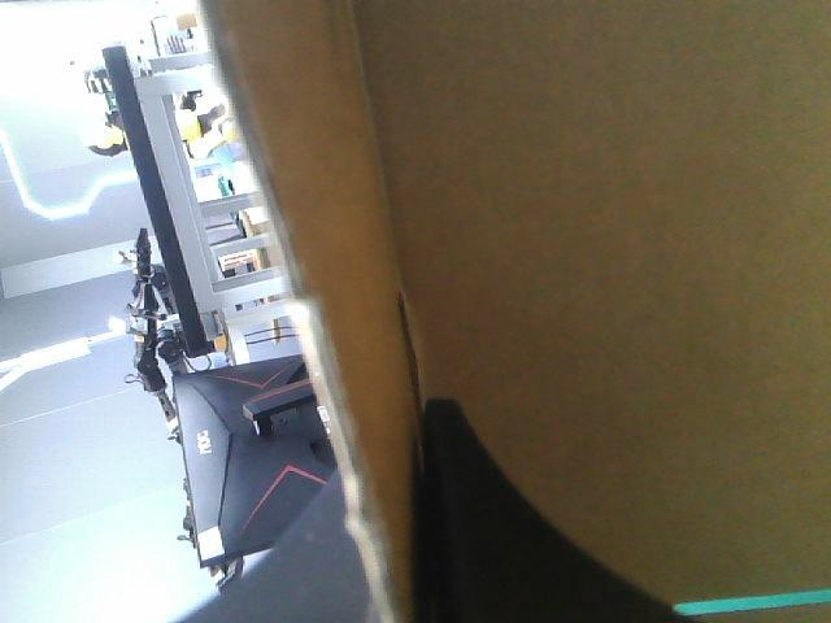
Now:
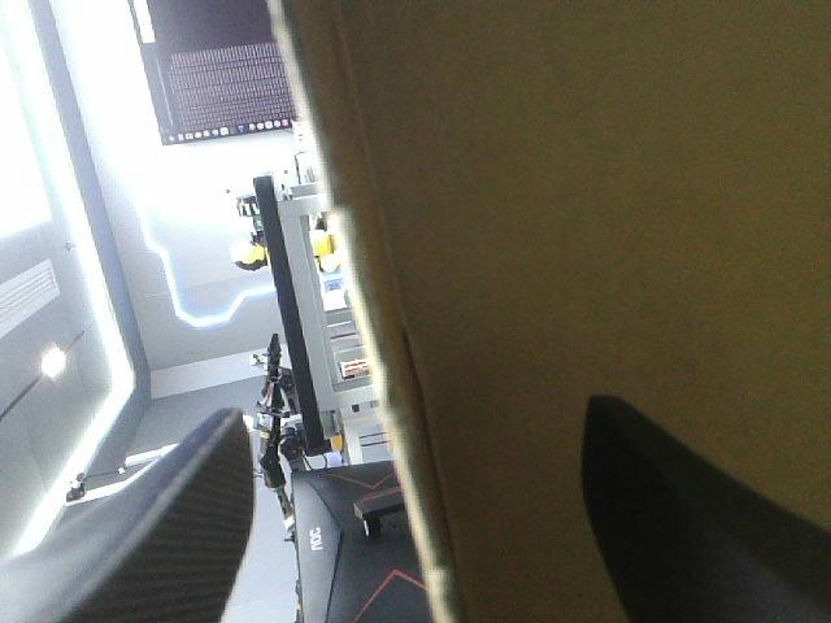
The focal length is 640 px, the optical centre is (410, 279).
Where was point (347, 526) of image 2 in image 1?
[236, 427]
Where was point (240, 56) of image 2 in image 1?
out of view
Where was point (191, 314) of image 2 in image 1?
[41, 205]
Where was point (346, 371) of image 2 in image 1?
[225, 266]
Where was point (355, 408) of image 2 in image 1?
[238, 307]
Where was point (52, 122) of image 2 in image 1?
out of view
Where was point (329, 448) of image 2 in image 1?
[212, 349]
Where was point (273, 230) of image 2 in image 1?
[130, 110]
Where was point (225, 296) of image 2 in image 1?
[79, 185]
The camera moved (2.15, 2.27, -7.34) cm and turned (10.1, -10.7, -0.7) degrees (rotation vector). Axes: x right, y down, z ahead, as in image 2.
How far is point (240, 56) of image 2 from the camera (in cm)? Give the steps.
Match in image 1: out of view, so can't triangulate
Estimated depth ≈ 412.0 cm
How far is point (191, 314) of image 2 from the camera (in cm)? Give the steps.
Match in image 1: (41, 205)
Lens distortion: small
With the camera's turn undone = (41, 205) rotated by (-10.1, 10.7, 0.7) degrees = (188, 316)
Parallax in x = 188 - 191 = -3 px, too small to triangulate
Estimated depth ≈ 451.9 cm
